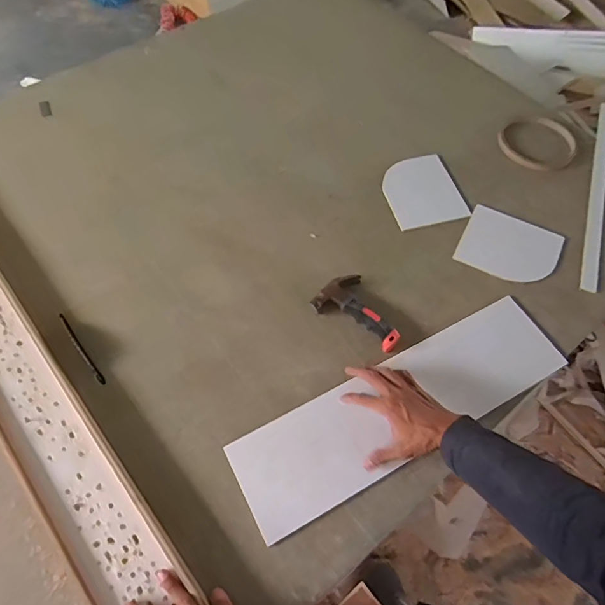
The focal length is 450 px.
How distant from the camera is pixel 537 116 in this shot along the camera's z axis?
100.0 cm

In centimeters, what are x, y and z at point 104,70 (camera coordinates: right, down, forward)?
(-48.0, -56.2, 111.2)

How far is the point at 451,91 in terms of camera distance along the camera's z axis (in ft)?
3.564

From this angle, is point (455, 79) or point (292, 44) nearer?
point (455, 79)

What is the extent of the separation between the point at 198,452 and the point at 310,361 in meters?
0.218

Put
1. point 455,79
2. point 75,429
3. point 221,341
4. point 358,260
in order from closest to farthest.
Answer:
point 75,429 < point 221,341 < point 358,260 < point 455,79

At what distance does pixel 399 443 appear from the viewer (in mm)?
591

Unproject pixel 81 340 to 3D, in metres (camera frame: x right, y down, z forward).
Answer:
(-0.359, 0.062, 0.734)

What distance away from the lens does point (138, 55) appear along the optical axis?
3.731 ft

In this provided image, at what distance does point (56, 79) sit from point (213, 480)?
40.92 inches

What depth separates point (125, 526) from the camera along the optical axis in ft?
1.927

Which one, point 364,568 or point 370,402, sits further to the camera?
point 364,568

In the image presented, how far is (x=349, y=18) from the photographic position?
4.115 ft

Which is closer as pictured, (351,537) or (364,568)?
(351,537)

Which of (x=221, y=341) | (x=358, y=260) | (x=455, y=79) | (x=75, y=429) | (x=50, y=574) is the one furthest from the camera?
(x=455, y=79)

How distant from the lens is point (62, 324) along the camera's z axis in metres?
0.748

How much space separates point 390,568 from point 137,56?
150.2 cm

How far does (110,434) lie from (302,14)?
118.5 cm

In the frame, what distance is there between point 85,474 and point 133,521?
0.098m

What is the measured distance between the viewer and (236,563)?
0.583m

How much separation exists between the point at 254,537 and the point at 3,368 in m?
0.459

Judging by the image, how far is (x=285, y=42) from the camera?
1224 mm

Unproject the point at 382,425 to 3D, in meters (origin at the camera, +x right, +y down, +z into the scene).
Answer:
(0.118, 0.183, 0.651)
